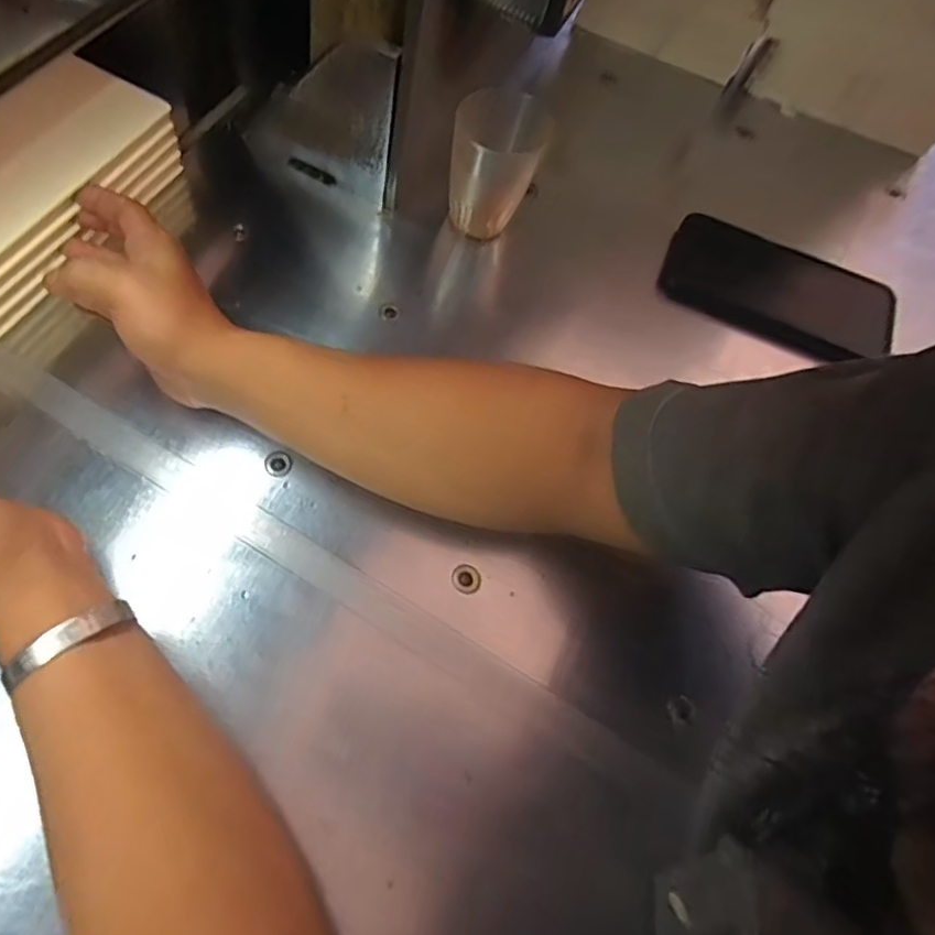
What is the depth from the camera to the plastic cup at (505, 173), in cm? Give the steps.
Edge pixels: (508, 87), (482, 242)
Physical size parallel to the image plane ≈ 11.4 cm
Size in the image = √((508 − 482)² + (242 − 87)²) = 157 px
Focal length ≈ 680 px
Depth = focal length × physical size ÷ size in the image = 680 × 11.4 ÷ 157 = 49.4 cm
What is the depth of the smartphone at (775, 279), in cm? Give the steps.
Edge pixels: (665, 251), (893, 339)
Physical size parallel to the image plane ≈ 18.6 cm
Size in the image = √((893 − 665)² + (339 − 251)²) = 244 px
Depth = focal length × physical size ÷ size in the image = 680 × 18.6 ÷ 244 = 51.8 cm
